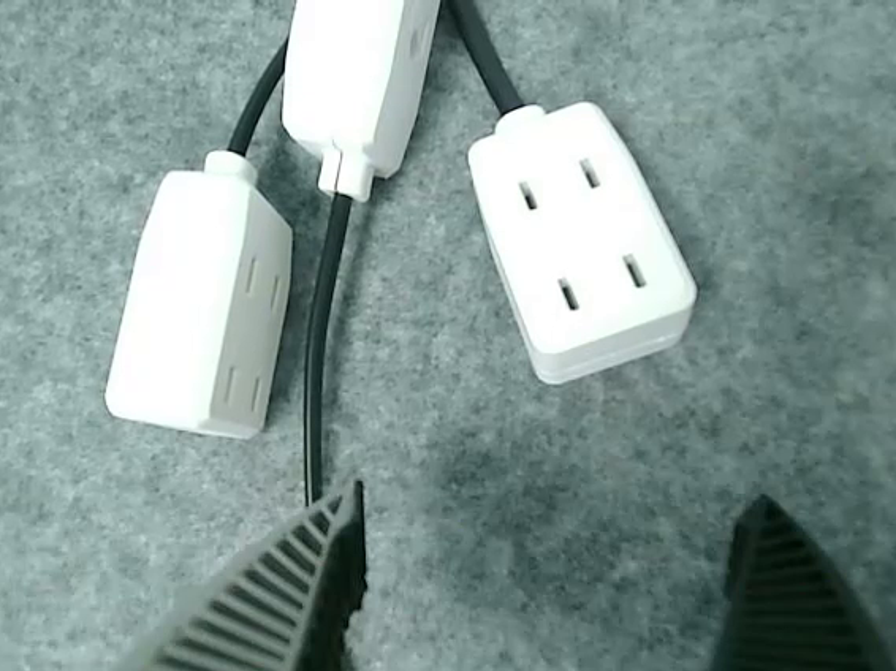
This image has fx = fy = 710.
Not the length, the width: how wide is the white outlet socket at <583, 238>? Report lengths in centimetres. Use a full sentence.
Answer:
From the image, the width of the white outlet socket at <583, 238> is estimated at 3.0 cm.
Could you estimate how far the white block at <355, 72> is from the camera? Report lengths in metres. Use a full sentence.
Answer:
The white block at <355, 72> lies at roughly 0.133 m from the camera.
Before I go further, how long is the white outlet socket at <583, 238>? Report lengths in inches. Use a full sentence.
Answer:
The longest measurement of the white outlet socket at <583, 238> is around 2.2 in.
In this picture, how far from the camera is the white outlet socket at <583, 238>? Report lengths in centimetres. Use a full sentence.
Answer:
From where the picture was taken, the white outlet socket at <583, 238> is about 12.8 cm away.
